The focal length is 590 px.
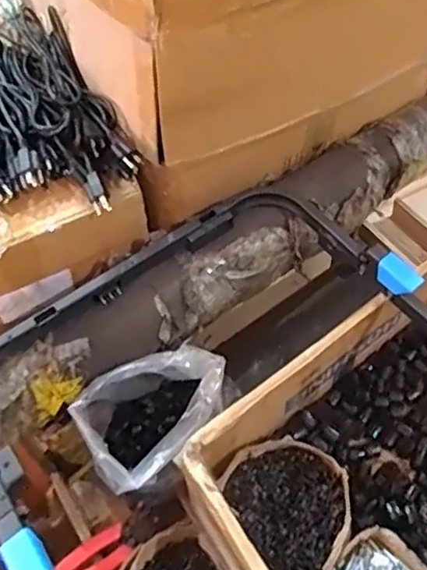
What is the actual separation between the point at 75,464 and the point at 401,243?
662 millimetres

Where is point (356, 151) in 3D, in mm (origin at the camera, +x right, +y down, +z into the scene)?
(229, -212, 916)

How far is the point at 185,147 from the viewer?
77.4 cm

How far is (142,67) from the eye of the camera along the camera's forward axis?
2.201ft

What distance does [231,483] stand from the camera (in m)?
0.779

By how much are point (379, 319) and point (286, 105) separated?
0.327 metres

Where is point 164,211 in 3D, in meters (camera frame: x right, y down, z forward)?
(-0.069, -0.106, 0.851)

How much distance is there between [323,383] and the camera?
0.850m

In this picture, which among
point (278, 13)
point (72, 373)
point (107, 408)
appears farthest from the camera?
point (107, 408)

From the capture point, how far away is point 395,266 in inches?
28.41

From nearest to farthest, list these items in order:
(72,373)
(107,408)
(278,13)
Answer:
(278,13) → (72,373) → (107,408)

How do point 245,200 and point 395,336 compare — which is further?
point 395,336

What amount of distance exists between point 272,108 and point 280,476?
46.9cm

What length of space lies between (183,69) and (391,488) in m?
0.596

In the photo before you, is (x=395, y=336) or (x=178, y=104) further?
(x=395, y=336)

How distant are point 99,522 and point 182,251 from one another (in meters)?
0.382

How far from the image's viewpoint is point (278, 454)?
793 mm

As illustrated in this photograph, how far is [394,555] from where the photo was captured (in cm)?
72.5

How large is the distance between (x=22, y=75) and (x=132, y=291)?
405 millimetres

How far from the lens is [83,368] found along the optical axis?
77.5 cm

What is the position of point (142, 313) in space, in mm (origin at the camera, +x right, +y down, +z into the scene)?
(-89, 32, 791)

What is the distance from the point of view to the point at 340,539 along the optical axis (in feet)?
2.393
